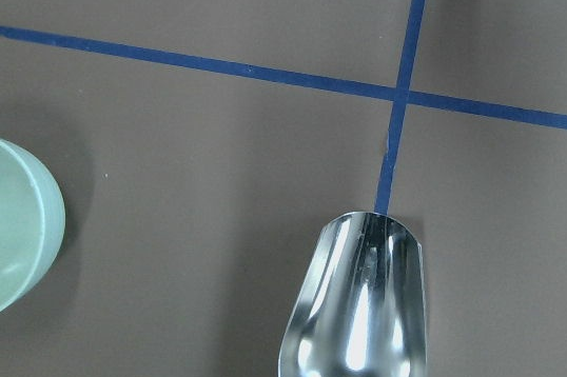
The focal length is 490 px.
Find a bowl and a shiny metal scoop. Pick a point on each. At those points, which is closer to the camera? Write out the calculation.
Bowl: at (32, 199), depth ≈ 39.4 cm
Shiny metal scoop: at (356, 325), depth ≈ 33.8 cm
Depths: 33.8 < 39.4
Closer: shiny metal scoop
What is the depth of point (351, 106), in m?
0.371
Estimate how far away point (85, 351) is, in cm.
38.8
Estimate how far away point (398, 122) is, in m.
0.366
